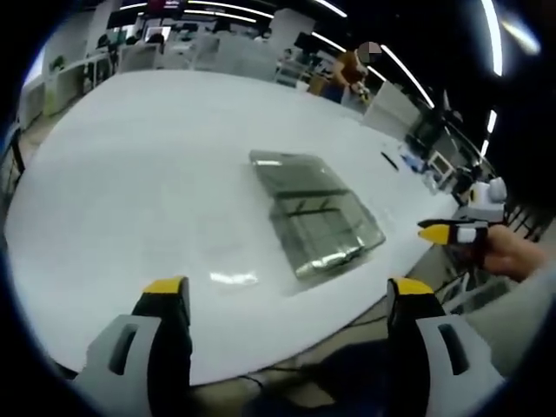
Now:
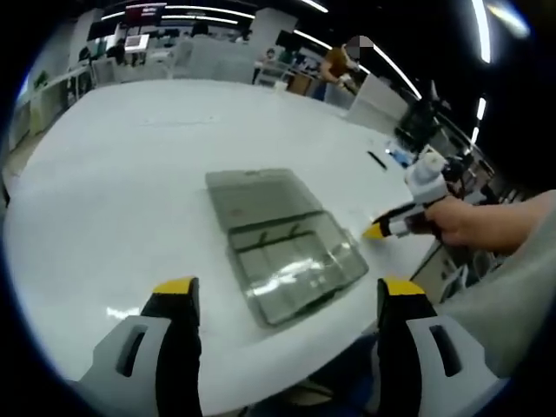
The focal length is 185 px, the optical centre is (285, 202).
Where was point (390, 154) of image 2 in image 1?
[401, 157]
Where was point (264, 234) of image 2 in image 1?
[301, 203]
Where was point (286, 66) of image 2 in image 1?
[303, 67]
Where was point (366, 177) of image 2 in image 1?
[379, 174]
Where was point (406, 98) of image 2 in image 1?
[418, 106]
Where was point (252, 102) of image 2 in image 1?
[277, 99]
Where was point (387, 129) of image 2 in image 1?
[399, 135]
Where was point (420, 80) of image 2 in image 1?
[434, 89]
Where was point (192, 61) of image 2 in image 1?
[218, 55]
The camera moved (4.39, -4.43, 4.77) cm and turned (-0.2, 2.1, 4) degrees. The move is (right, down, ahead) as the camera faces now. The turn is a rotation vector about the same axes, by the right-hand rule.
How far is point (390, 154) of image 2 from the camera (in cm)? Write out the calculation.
Same point in image 1: (401, 157)
Lens distortion: too large to triangulate
Depth ≈ 91.0 cm
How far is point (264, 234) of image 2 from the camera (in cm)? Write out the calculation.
Same point in image 1: (301, 203)
Lens distortion: small
Corrected for the turn = (301, 203) rotated by (0.2, -2.1, -4) degrees = (294, 201)
Disparity in y = 201 − 234 = -33 px
Pixels from centre = 201 − 202 = -1 px
Depth = (focal length × move down − pixels from centre × move ahead) / disparity = (185 × (-4.43) − (-1) × 4.77) / (-33) = (-819.55 − (-4.77)) / (-33) = -814.78 / (-33) = 24.7 cm
